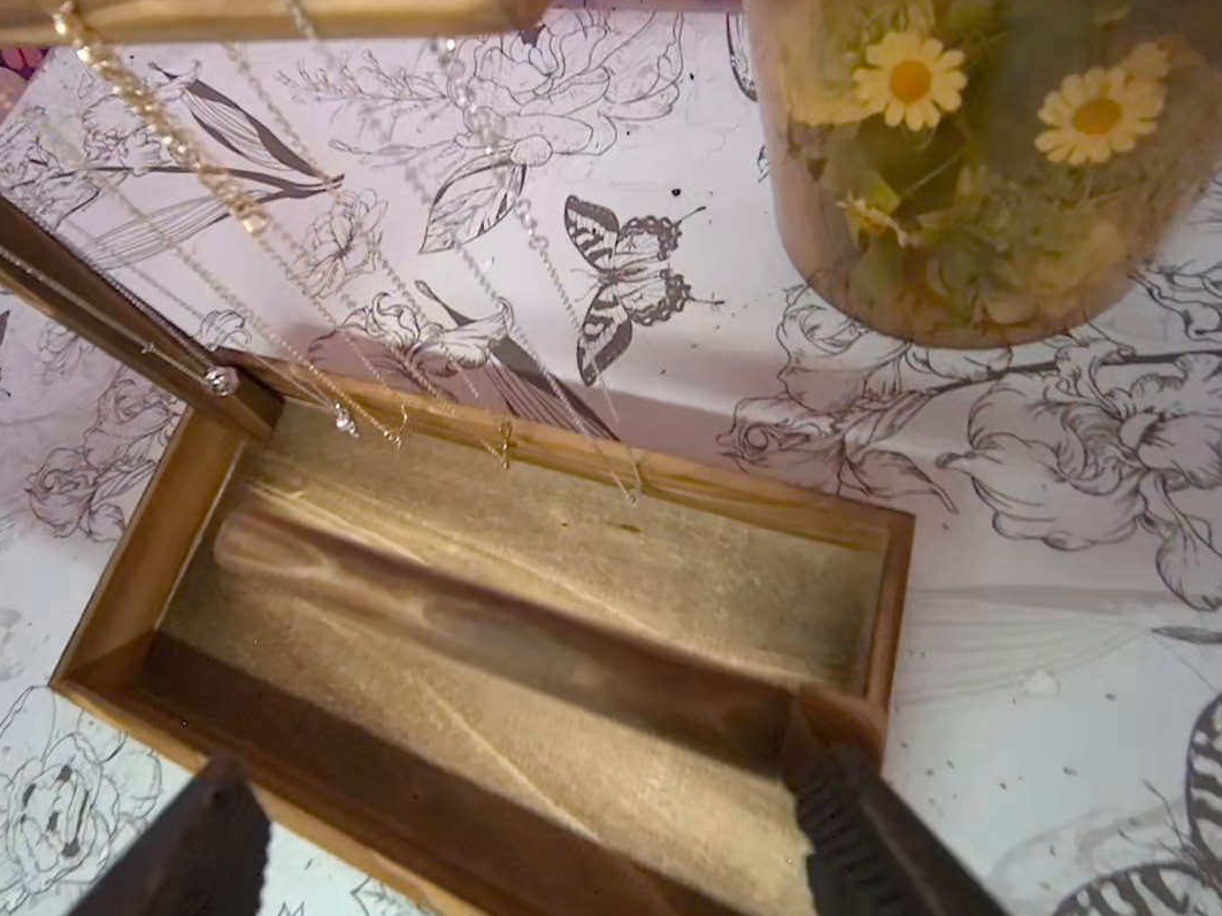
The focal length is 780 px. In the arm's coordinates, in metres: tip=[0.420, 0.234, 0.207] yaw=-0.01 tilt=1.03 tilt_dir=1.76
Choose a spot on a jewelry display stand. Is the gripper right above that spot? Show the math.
Jewelry display stand: pixel (298, 632)
Spot straight below the gripper: (717, 833)
Gap right in the image ≈ -0.167 m
Gap up in the image ≈ 0.068 m
Image right, in the arm's axes = (cos(yaw), sin(yaw)) = (cos(-0.01), sin(-0.01)) = (1.000, -0.010)
Image up, in the arm's axes = (-sin(yaw), cos(yaw)) = (0.010, 1.000)
Move = gap right × image right + gap up × image up = -0.167 × (1.000, -0.010) + 0.068 × (0.010, 1.000) = (-0.166, 0.070) m
Goal = tip + move = (0.420, 0.234) + (-0.166, 0.070) = (0.254, 0.304) m
Length of the move = √((-0.166)² + 0.070²) = 0.180 m
Lined up (within 0.02 m)? 0.180 ≥ 0.02, so no
